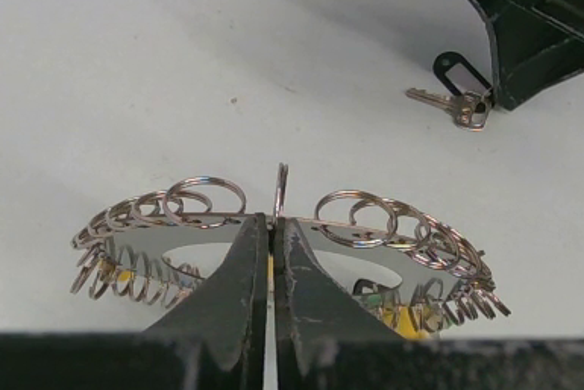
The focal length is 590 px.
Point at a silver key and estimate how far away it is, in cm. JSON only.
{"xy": [470, 110], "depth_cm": 37.9}
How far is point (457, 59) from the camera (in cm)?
39.5
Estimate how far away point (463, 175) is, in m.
0.365
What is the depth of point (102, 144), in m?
0.390
